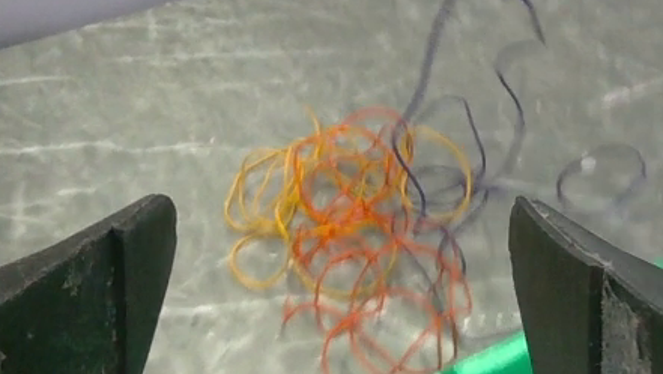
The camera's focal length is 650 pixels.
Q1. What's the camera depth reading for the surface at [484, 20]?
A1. Around 0.563 m

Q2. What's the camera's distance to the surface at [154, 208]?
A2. Around 0.141 m

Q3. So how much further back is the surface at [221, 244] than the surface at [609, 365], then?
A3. Around 0.351 m

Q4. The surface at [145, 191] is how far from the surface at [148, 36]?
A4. Around 0.176 m

